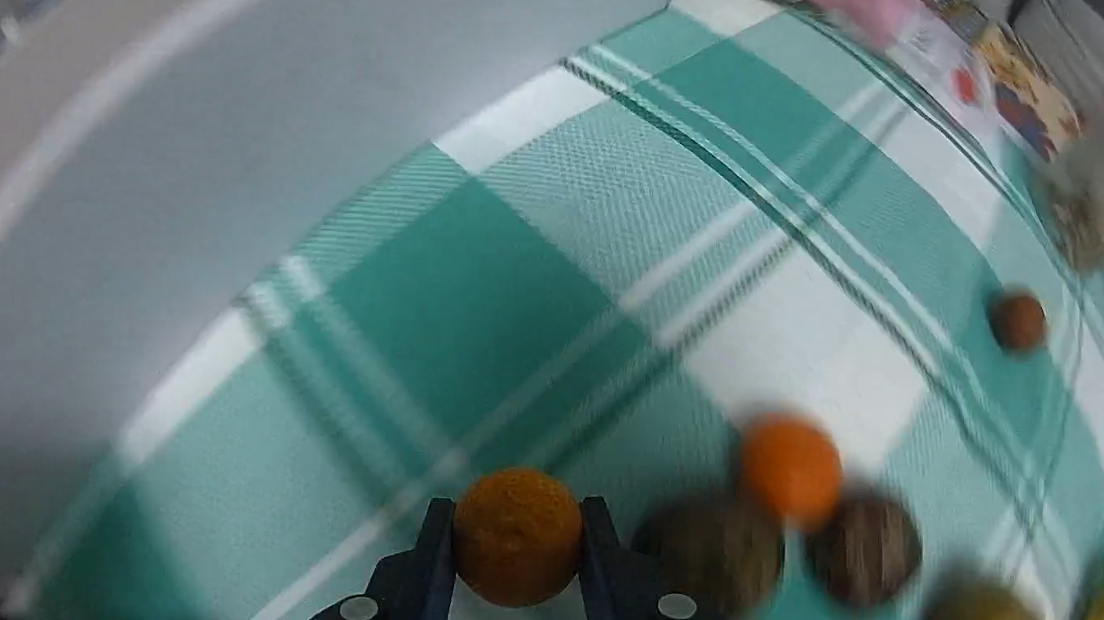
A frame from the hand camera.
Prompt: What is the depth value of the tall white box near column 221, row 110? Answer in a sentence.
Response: The tall white box near column 221, row 110 is at a depth of 10.8 centimetres.

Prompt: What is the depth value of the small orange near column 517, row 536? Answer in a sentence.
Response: The small orange near column 517, row 536 is at a depth of 10.2 centimetres.

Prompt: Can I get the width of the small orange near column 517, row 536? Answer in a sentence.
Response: In reality, the small orange near column 517, row 536 is 2.8 centimetres wide.

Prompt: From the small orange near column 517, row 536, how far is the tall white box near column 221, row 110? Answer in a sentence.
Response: The straight-line distance between the small orange near column 517, row 536 and the tall white box near column 221, row 110 is 13.7 centimetres.

